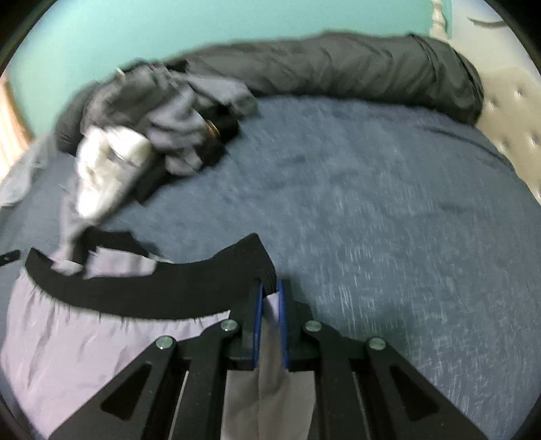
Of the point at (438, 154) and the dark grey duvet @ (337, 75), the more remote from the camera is the dark grey duvet @ (337, 75).
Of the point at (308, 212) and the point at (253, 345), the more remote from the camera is the point at (308, 212).
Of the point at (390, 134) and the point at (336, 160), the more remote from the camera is the point at (390, 134).
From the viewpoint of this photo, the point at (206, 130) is 32.0 centimetres away.
